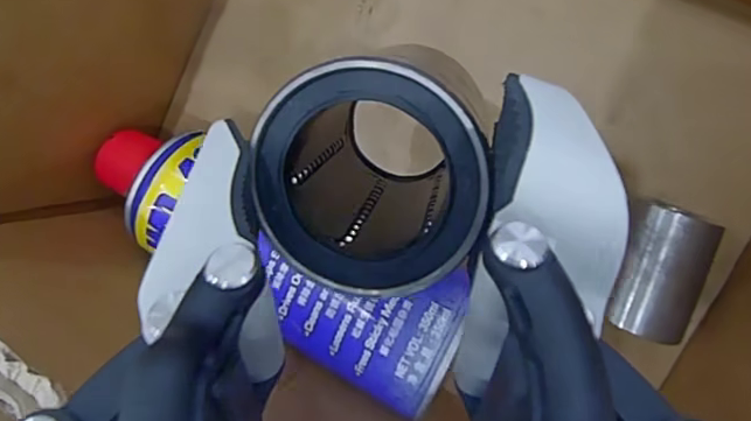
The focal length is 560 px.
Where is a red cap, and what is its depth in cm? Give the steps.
Pixel: (129, 161)
Endpoints: (103, 186), (140, 131)
Span in pixels = √((140 − 103)² + (186 − 131)²) = 66 px
True span ≈ 3.2 cm
Depth = focal length × true span / span in pixels = 560 × 3.2 / 66 = 27.2 cm
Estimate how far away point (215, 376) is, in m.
0.08
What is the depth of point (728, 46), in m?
0.23
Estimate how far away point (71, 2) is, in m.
0.23
